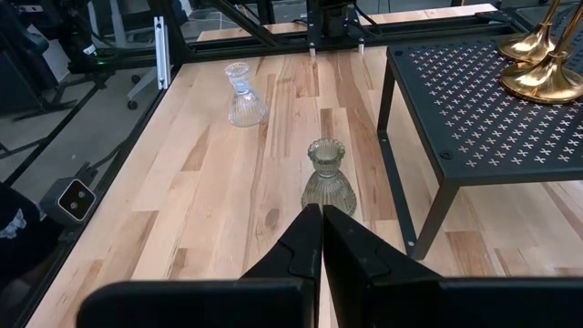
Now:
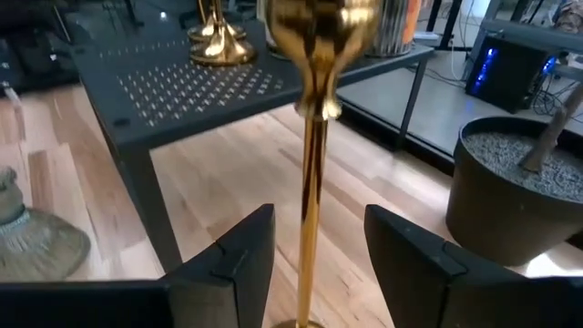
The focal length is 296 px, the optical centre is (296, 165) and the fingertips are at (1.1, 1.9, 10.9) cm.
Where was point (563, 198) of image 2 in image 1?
out of view
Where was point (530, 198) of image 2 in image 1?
out of view
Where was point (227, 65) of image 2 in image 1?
[542, 103]
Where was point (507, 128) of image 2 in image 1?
out of view
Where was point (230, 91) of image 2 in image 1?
[548, 144]
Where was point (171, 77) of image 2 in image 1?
[482, 107]
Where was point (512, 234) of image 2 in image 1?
out of view
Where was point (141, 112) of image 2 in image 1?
[460, 147]
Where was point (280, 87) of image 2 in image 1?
out of view
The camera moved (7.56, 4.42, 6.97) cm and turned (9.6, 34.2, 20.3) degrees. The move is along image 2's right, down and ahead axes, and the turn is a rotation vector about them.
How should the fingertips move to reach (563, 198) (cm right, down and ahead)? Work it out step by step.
Match in image 1: out of view, so can't triangulate
Depth by eye ≈ 21.1 cm
Right of the camera ≈ 19.3 cm
Down from the camera ≈ 2.3 cm
From the fingertips = (right, down, depth) - fingertips = (19.3, 2.3, 21.1) - (1.1, 1.9, 10.9) = (18.2, 0.4, 10.2) cm
Between the fingers? no
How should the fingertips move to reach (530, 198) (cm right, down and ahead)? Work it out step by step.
Match in image 1: out of view, so can't triangulate
Depth by eye ≈ 20.2 cm
Right of the camera ≈ 16.2 cm
Down from the camera ≈ 2.2 cm
From the fingertips = (right, down, depth) - fingertips = (16.2, 2.2, 20.2) - (1.1, 1.9, 10.9) = (15.1, 0.3, 9.3) cm
Between the fingers? no
